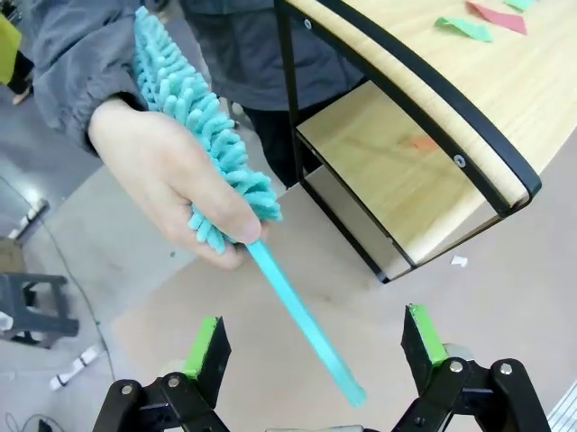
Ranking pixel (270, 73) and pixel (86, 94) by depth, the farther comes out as pixel (270, 73).
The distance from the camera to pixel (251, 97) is 22.1 in.
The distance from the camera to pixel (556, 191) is 18.6 in.
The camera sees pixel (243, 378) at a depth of 17.2 in.
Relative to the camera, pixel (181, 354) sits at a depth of 17.9 in.
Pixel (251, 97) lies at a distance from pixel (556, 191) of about 23.9 in.
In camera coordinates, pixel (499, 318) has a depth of 16.7 in.
